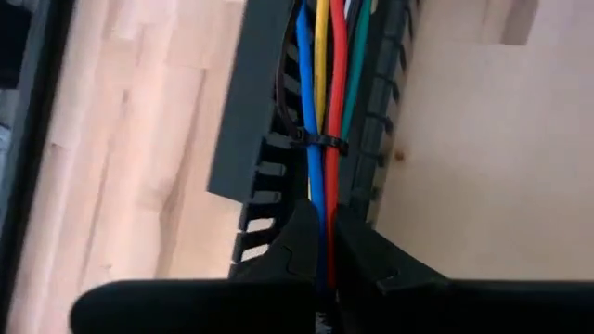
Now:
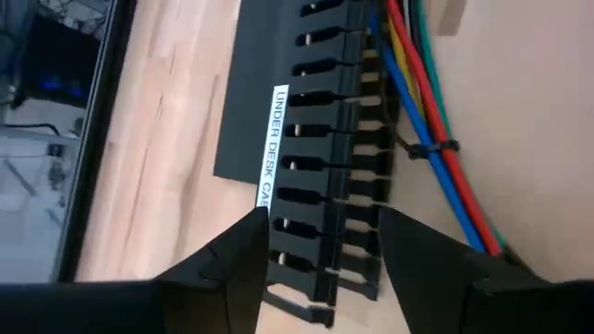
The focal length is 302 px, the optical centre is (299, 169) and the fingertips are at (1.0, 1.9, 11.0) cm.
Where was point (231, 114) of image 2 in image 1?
[231, 123]
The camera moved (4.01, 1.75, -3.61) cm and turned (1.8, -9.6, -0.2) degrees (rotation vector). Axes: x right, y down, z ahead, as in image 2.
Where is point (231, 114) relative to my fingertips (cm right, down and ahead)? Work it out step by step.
Same point in image 1: (231, 123)
Lens distortion: small
With the camera's turn undone = (231, 123) rotated by (-1.8, 9.6, 0.2) degrees = (283, 133)
Parallax in x = 283 − 231 = 52 px
Pixels from centre = 283 − 299 = -16 px
Depth = (focal length × move right − pixels from centre × move ahead) / parallax = (302 × 4.01 − (-16) × (-3.61)) / 52 = (1211.02 − 57.76) / 52 = 1153.26 / 52 = 22.2 cm
Right of the camera = (x − centre x) × depth / focal length = (231 − 299) × 22.2 / 302 = -5.0 cm
Down from the camera = (y − centre y) × depth / focal length = (114 − 169) × 22.2 / 302 = -4.0 cm
Offset = (right, down, depth) − fingertips = (-5.0, -4.0, 22.2) − (1.0, 1.9, 11.0) = (-6.0, -5.9, 11.2) cm
Would closing now pinch that exact spot? no
